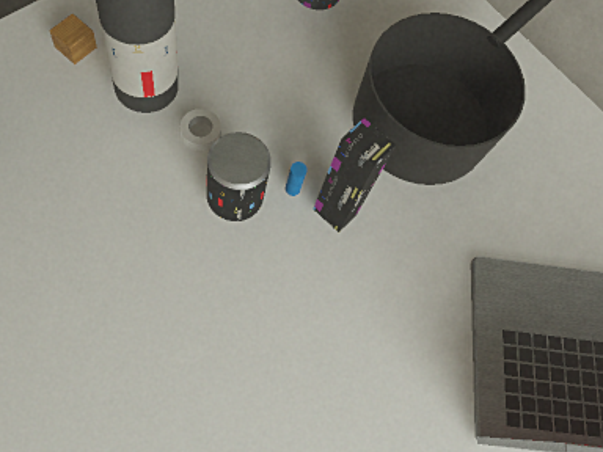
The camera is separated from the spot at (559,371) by 33.3 in.
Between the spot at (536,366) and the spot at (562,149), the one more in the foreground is the spot at (536,366).
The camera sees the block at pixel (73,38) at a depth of 34.8 in.
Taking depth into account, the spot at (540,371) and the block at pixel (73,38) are 28.6 in apart.
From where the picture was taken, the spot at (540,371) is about 33.1 in away.
